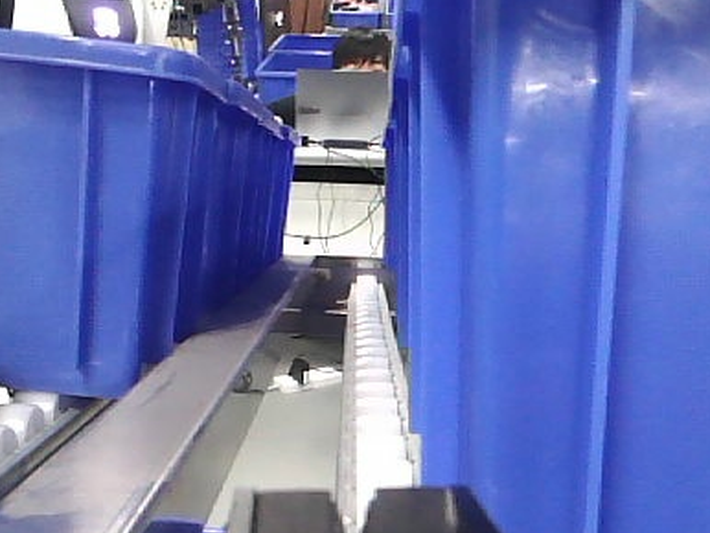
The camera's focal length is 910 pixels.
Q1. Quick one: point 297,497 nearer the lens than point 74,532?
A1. Yes.

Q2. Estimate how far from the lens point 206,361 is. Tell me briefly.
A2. 51.5cm, roughly.

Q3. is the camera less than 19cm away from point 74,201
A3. No.

